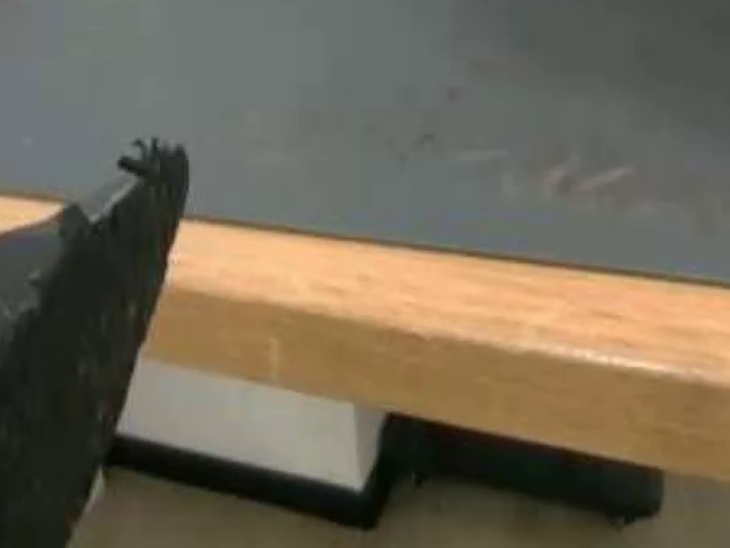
[INFO] the spot at pixel x=244, y=220 vs the spot at pixel x=100, y=274 depth delta: 16.8 cm
[INFO] closer to camera (the spot at pixel x=128, y=230 vs the spot at pixel x=331, y=288): the spot at pixel x=128, y=230
[INFO] camera range to the spot at pixel x=33, y=65: 40.9 cm
[INFO] less depth (the spot at pixel x=444, y=81 vs the spot at pixel x=385, y=270): the spot at pixel x=385, y=270
